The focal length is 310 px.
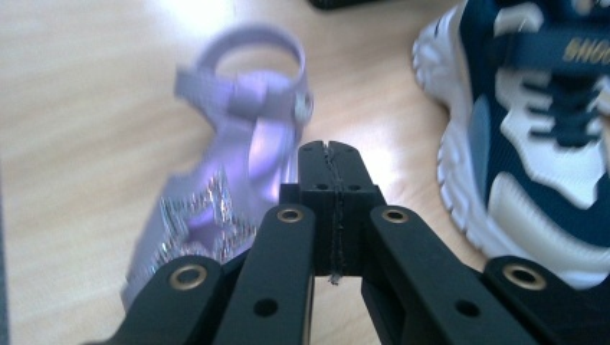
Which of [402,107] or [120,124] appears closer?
[120,124]

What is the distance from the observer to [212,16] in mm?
271

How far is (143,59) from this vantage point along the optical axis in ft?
0.77

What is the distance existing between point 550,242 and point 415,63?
0.17 metres

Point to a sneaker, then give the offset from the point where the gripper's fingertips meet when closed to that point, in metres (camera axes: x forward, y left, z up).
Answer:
(531,135), offset (0.060, -0.118, 0.015)

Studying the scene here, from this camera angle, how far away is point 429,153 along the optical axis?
0.742 ft

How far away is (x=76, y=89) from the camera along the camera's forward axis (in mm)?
214

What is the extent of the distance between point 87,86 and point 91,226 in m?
0.11

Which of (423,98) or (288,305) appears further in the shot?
(423,98)

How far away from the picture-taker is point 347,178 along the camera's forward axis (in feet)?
0.30

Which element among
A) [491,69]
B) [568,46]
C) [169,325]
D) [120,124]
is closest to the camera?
[169,325]

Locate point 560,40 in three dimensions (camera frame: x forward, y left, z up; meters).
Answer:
(0.154, -0.127, 0.066)

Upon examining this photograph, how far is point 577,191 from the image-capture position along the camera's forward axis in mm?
162

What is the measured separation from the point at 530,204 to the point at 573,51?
0.08 meters

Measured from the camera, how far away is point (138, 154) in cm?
19.6

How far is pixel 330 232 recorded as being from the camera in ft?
0.28

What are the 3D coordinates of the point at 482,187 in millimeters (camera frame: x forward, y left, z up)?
(181, -104, -9)

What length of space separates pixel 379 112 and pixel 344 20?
11.3 centimetres
